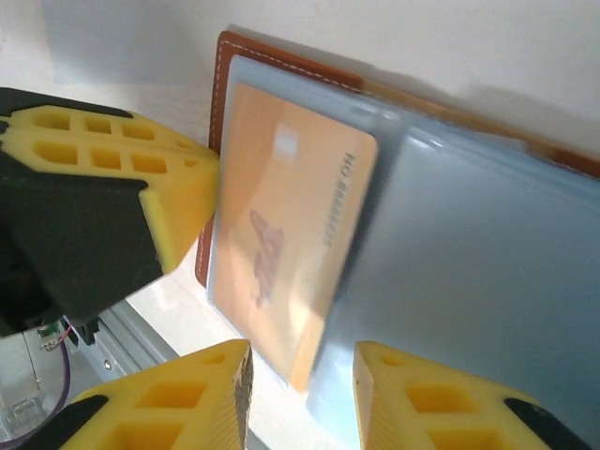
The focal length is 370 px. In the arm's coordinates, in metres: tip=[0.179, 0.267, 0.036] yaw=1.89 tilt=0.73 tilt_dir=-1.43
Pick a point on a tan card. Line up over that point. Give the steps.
Tan card: at (298, 166)
Spot straight below the gripper: (340, 328)
Offset right in the image ≈ -0.014 m
Offset up in the image ≈ 0.045 m
Image right, in the arm's axes = (cos(yaw), sin(yaw)) = (cos(1.89), sin(1.89)) = (-0.314, 0.949)
Image up, in the arm's axes = (-sin(yaw), cos(yaw)) = (-0.949, -0.314)
Move = offset right * image right + offset up * image up = -0.014 * (-0.314, 0.949) + 0.045 * (-0.949, -0.314) = (-0.038, -0.027) m
New position = tip + move = (0.179, 0.267) + (-0.038, -0.027) = (0.141, 0.240) m
Length of the move = sqrt((-0.038)^2 + (-0.027)^2) = 0.047 m
Already lined up (within 0.02 m)? 0.047 >= 0.02, so no
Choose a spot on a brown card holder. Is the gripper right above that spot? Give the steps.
Brown card holder: at (232, 44)
Spot straight below the gripper: (340, 328)
Offset right in the image ≈ -0.053 m
Offset up in the image ≈ 0.078 m
Image right, in the arm's axes = (cos(yaw), sin(yaw)) = (cos(1.89), sin(1.89)) = (-0.314, 0.949)
Image up, in the arm's axes = (-sin(yaw), cos(yaw)) = (-0.949, -0.314)
Move = offset right * image right + offset up * image up = -0.053 * (-0.314, 0.949) + 0.078 * (-0.949, -0.314) = (-0.057, -0.075) m
New position = tip + move = (0.179, 0.267) + (-0.057, -0.075) = (0.122, 0.192) m
Length of the move = sqrt((-0.057)^2 + (-0.075)^2) = 0.094 m
Lined up (within 0.02 m)? 0.094 >= 0.02, so no
